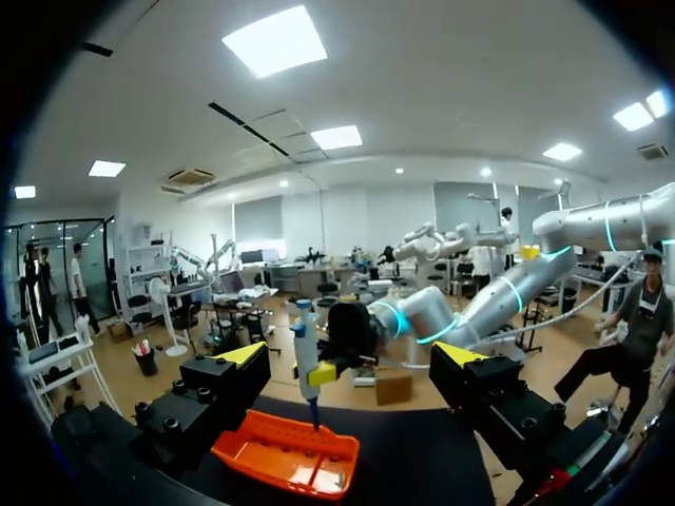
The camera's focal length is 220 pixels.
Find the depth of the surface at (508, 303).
Approximately 0.390 m.
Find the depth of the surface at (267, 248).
Approximately 5.479 m.
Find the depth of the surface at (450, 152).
Approximately 3.076 m.
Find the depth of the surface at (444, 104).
Approximately 1.772 m.
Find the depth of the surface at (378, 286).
Approximately 1.876 m.
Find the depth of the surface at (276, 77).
Approximately 1.291 m.
